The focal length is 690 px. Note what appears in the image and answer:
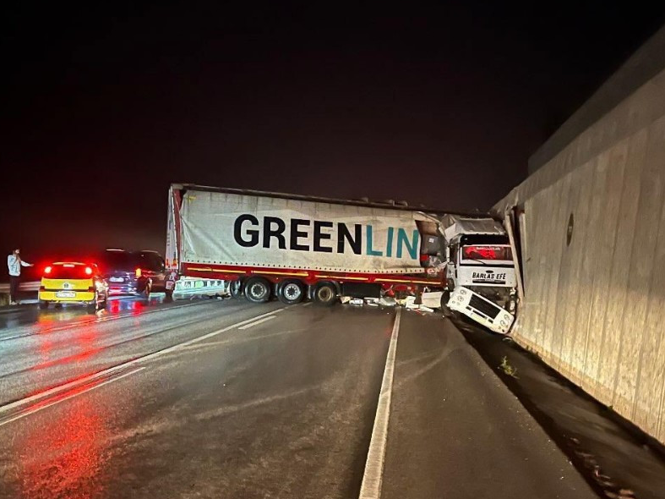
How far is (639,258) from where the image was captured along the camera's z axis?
8.37m

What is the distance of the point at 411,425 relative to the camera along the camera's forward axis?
24.0ft

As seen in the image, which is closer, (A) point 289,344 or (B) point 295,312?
(A) point 289,344

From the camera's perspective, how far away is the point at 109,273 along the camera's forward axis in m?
26.9

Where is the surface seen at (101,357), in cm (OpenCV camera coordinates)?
(-382, 179, 1118)

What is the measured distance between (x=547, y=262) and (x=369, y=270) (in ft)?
41.0

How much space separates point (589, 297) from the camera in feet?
34.3

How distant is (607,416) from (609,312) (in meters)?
1.42

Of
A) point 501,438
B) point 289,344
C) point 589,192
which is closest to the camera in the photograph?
point 501,438

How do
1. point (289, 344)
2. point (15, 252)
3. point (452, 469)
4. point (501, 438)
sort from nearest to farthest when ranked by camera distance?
point (452, 469)
point (501, 438)
point (289, 344)
point (15, 252)

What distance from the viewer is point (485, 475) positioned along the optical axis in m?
5.77

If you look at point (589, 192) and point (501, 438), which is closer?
point (501, 438)

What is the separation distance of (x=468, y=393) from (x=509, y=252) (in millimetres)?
9132

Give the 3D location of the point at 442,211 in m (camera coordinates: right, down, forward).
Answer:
(4.22, -1.45, 26.92)

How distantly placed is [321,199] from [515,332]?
418 inches

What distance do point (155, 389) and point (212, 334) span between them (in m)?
6.20

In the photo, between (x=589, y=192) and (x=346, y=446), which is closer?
(x=346, y=446)

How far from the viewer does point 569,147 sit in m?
13.3

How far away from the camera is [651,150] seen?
8.41 meters

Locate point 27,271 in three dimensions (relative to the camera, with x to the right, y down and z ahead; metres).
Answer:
(-19.11, 1.41, 42.01)

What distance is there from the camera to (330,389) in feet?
30.3

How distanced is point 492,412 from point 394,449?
2.24 m

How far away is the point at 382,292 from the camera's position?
26.5m
